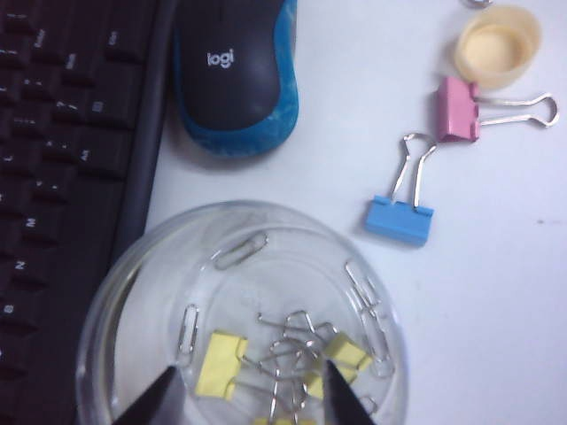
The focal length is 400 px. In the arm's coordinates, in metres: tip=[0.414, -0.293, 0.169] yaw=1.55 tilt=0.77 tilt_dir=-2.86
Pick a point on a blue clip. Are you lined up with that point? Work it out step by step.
Blue clip: at (399, 220)
Where the gripper would land if lowered vertically: (320, 343)
Offset right in the image ≈ 0.035 m
Offset up in the image ≈ 0.051 m
Image right, in the arm's axes = (cos(yaw), sin(yaw)) = (cos(1.55), sin(1.55)) = (0.021, 1.000)
Image up, in the arm's axes = (-sin(yaw), cos(yaw)) = (-1.000, 0.021)
Move = offset right × image right + offset up × image up = 0.035 × (0.021, 1.000) + 0.051 × (-1.000, 0.021) = (-0.050, 0.036) m
Target = tip + move = (0.414, -0.293) + (-0.050, 0.036) = (0.364, -0.257) m
Distance to move = √((-0.050)² + 0.036²) = 0.062 m
Lined up (within 0.02 m)? 0.062 ≥ 0.02, so no
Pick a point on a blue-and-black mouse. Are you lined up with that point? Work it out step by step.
Blue-and-black mouse: at (233, 44)
Where the gripper would land if lowered vertically: (320, 343)
Offset right in the image ≈ -0.027 m
Offset up in the image ≈ 0.118 m
Image right, in the arm's axes = (cos(yaw), sin(yaw)) = (cos(1.55), sin(1.55)) = (0.021, 1.000)
Image up, in the arm's axes = (-sin(yaw), cos(yaw)) = (-1.000, 0.021)
Move = offset right × image right + offset up × image up = -0.027 × (0.021, 1.000) + 0.118 × (-1.000, 0.021) = (-0.119, -0.025) m
Target = tip + move = (0.414, -0.293) + (-0.119, -0.025) = (0.295, -0.318) m
Distance to move = √((-0.119)² + (-0.025)²) = 0.122 m
Lined up (within 0.02 m)? 0.122 ≥ 0.02, so no
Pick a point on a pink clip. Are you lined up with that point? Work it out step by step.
Pink clip: at (457, 108)
Where the gripper would land if lowered vertically: (320, 343)
Offset right in the image ≈ 0.060 m
Offset up in the image ≈ 0.098 m
Image right, in the arm's axes = (cos(yaw), sin(yaw)) = (cos(1.55), sin(1.55)) = (0.021, 1.000)
Image up, in the arm's axes = (-sin(yaw), cos(yaw)) = (-1.000, 0.021)
Move = offset right × image right + offset up × image up = 0.060 × (0.021, 1.000) + 0.098 × (-1.000, 0.021) = (-0.097, 0.062) m
Target = tip + move = (0.414, -0.293) + (-0.097, 0.062) = (0.317, -0.231) m
Distance to move = √((-0.097)² + 0.062²) = 0.115 m
Lined up (within 0.02 m)? 0.115 ≥ 0.02, so no
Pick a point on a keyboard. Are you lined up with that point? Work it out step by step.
Keyboard: at (83, 62)
Where the gripper would land if lowered vertically: (320, 343)
Offset right in the image ≈ -0.108 m
Offset up in the image ≈ 0.126 m
Image right, in the arm's axes = (cos(yaw), sin(yaw)) = (cos(1.55), sin(1.55)) = (0.021, 1.000)
Image up, in the arm's axes = (-sin(yaw), cos(yaw)) = (-1.000, 0.021)
Move = offset right × image right + offset up × image up = -0.108 × (0.021, 1.000) + 0.126 × (-1.000, 0.021) = (-0.128, -0.105) m
Target = tip + move = (0.414, -0.293) + (-0.128, -0.105) = (0.286, -0.398) m
Distance to move = √((-0.128)² + (-0.105)²) = 0.166 m
Lined up (within 0.02 m)? 0.166 ≥ 0.02, so no
